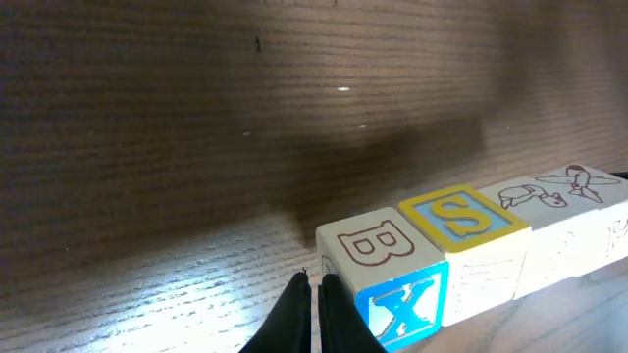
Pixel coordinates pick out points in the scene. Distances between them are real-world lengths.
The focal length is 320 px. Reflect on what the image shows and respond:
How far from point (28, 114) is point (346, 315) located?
3.83 inches

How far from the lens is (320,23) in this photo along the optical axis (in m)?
0.12

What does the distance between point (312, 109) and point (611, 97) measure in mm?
265

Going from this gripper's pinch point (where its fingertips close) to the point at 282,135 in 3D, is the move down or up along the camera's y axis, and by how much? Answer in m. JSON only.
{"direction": "up", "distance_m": 0.049}

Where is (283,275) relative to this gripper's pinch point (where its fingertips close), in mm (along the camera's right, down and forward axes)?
(-12, 6, 33)

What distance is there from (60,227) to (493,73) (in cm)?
20.4

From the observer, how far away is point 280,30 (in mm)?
115

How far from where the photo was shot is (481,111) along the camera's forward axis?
17.4cm

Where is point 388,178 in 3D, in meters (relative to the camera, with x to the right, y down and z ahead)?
(0.033, 0.001, 0.148)

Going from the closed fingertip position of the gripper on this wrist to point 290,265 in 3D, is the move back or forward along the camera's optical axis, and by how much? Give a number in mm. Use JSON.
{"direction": "forward", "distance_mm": 34}

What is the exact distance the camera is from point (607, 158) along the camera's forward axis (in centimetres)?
25.7

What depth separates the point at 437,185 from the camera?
16.4cm

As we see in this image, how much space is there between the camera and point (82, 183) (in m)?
0.09

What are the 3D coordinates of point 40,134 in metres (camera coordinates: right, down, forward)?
(-0.076, -0.012, 0.086)

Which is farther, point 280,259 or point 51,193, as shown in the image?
point 280,259

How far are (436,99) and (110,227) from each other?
146mm

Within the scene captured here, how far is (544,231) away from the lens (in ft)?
0.33

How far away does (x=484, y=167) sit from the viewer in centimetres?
18.1

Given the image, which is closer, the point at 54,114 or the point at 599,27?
the point at 54,114

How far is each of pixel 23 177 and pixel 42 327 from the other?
0.04 metres

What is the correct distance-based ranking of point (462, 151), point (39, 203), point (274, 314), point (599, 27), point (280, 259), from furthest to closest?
point (599, 27), point (462, 151), point (280, 259), point (39, 203), point (274, 314)

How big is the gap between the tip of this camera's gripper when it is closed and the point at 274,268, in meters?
0.03

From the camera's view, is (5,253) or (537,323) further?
(537,323)

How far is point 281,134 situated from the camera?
0.394 ft

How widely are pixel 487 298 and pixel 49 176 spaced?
0.14 metres

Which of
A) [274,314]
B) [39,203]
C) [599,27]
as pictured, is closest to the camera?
[274,314]

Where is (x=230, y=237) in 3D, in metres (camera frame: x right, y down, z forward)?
(-0.031, 0.022, 0.116)
